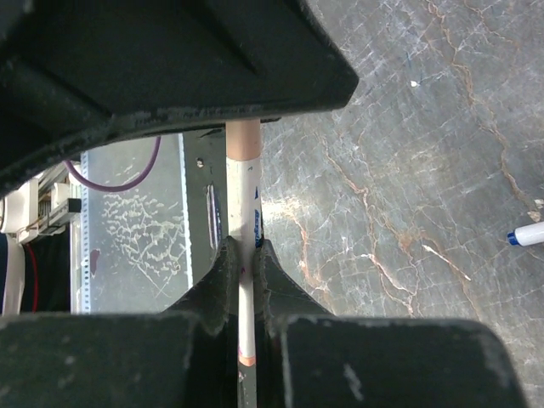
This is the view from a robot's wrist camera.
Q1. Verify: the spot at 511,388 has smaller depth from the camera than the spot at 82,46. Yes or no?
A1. Yes.

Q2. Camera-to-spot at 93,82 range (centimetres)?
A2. 7.2 centimeters.

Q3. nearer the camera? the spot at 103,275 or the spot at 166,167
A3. The spot at 166,167.

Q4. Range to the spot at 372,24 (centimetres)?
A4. 27.7 centimeters.

